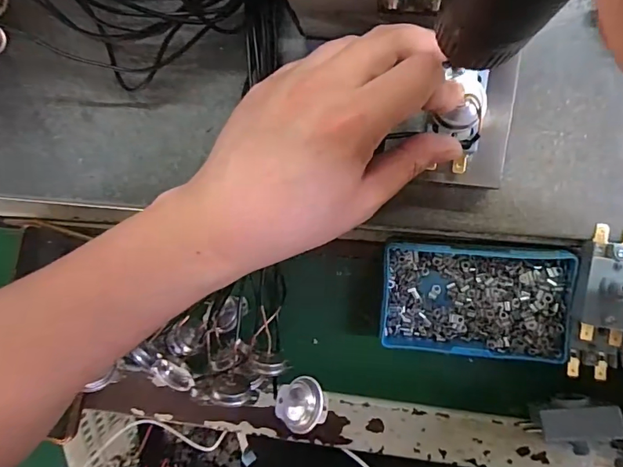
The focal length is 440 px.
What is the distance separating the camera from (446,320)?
30.3cm

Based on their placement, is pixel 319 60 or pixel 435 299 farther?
pixel 435 299

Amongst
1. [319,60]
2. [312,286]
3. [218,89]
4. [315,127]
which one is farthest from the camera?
[312,286]

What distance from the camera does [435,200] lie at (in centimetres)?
27.2

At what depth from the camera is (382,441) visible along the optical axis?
32.5cm

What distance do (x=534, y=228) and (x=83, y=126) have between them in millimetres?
303

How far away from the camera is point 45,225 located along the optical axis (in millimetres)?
335

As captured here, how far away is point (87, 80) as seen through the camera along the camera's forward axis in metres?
0.299

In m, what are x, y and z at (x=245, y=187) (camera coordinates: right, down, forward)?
(-0.028, -0.020, 0.191)

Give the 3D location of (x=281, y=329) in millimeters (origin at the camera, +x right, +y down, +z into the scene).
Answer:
(-22, 70, 324)

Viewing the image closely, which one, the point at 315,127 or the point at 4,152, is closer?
the point at 315,127

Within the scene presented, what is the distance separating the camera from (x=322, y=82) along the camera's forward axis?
190mm

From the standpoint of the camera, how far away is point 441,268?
0.300m

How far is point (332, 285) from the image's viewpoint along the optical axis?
322mm

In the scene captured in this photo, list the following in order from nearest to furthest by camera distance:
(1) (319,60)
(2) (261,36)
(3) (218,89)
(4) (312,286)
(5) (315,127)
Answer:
(5) (315,127) → (1) (319,60) → (2) (261,36) → (3) (218,89) → (4) (312,286)

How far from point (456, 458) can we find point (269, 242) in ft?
0.754

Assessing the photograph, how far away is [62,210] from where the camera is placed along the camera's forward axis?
33.8 cm

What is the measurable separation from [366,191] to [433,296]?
13.4 cm

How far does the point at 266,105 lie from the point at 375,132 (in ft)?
0.170

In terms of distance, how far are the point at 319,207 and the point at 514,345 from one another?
0.180m

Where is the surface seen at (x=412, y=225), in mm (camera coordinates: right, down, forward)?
(64, -5, 282)

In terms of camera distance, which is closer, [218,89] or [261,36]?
[261,36]
